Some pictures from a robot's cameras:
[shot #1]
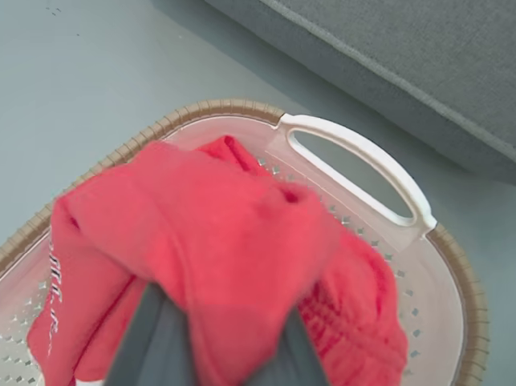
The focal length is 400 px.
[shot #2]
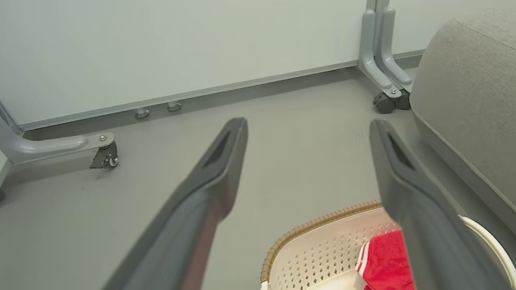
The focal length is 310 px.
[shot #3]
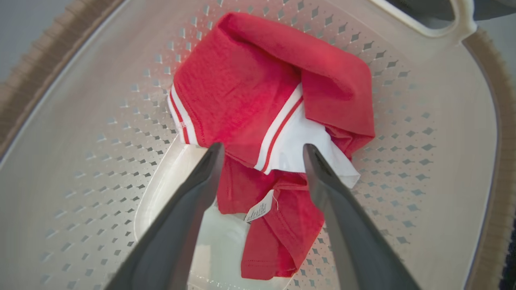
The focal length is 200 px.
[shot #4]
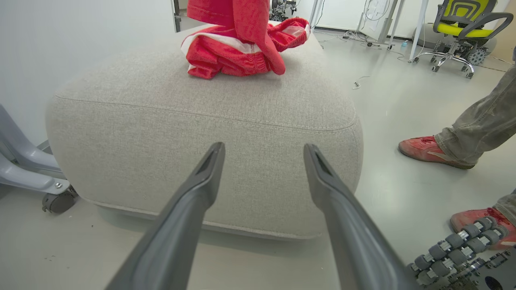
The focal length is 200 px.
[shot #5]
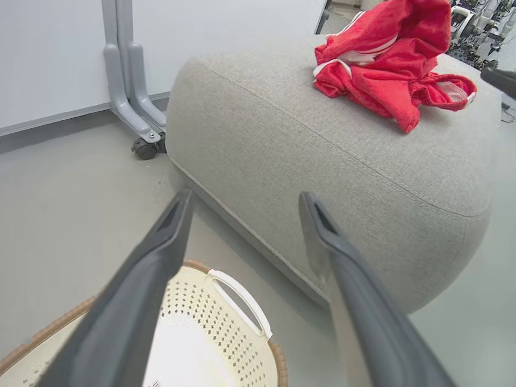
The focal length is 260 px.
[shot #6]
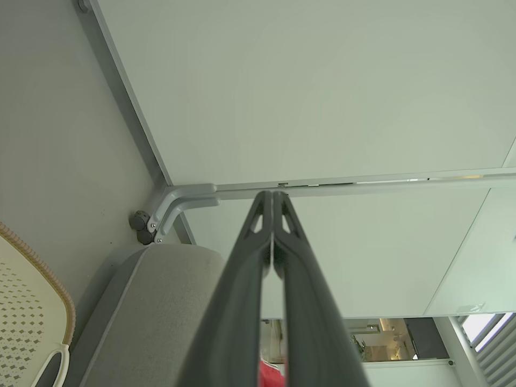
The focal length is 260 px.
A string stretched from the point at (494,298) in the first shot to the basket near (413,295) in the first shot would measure 18.2 centimeters.
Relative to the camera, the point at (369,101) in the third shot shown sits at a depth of 17.9 centimeters.
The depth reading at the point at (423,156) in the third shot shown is 17.1 centimeters.
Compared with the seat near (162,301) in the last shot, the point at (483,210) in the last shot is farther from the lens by 36.6 centimeters.
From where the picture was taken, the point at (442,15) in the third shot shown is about 11.9 centimeters away.
